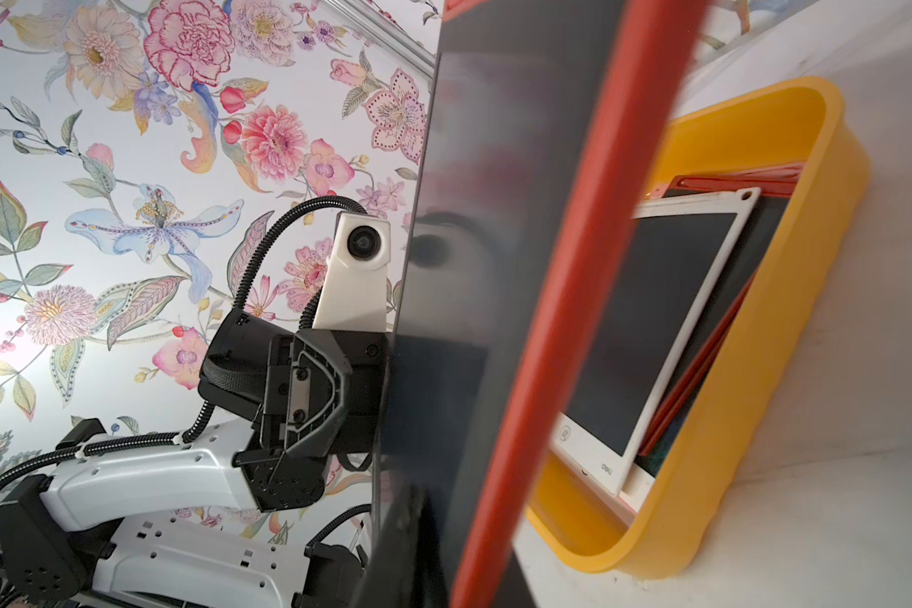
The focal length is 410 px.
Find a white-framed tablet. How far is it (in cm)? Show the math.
Location: (687, 229)
Opposite edges: (579, 471), (701, 193)
Size in pixels = √((701 − 579)² + (471 − 193)²) = 304 px
Real size ≈ 25.6 cm
Distance = focal length × real size / size in pixels = 410 × 25.6 / 304 = 34.5 cm
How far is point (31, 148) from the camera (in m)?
0.66
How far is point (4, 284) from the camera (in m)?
0.65
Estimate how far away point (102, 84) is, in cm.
69.4
